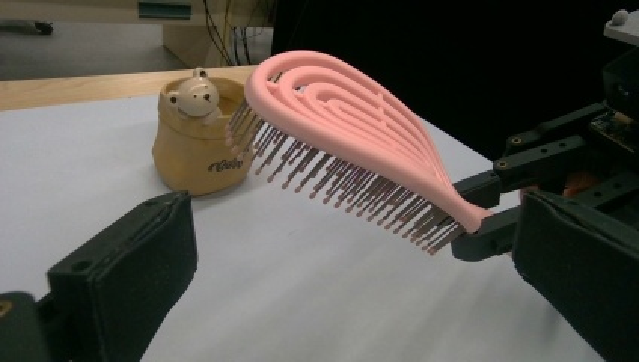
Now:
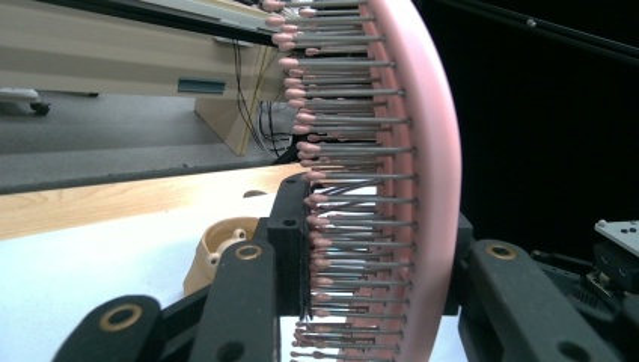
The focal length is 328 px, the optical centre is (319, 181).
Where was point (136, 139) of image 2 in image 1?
hidden
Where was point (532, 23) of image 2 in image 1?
out of view
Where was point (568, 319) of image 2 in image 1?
on the gripper
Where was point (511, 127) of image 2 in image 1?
[498, 28]
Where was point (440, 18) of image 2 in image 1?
out of view
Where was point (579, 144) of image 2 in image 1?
[568, 38]
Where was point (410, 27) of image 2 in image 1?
out of view
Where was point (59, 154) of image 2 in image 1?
hidden
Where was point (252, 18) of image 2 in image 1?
out of view
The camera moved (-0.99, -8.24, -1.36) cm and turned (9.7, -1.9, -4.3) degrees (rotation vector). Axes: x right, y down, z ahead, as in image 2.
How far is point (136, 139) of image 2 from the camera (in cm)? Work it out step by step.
Match in image 1: hidden, so can't triangulate
Estimated depth ≈ 163.2 cm
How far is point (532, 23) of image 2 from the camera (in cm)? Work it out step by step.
Match in image 1: out of view, so can't triangulate
Estimated depth ≈ 99.1 cm
